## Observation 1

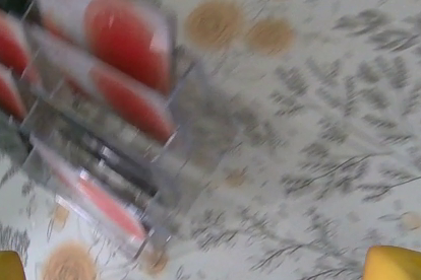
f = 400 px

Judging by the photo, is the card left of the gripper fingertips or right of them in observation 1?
left
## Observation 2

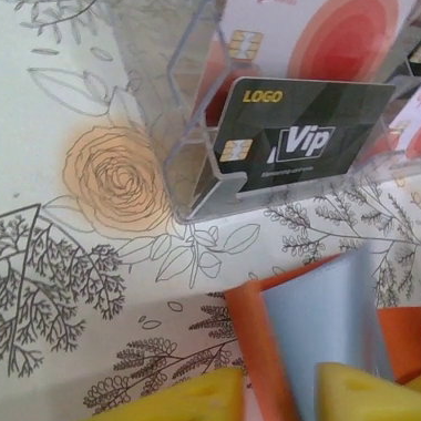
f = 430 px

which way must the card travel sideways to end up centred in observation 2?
left
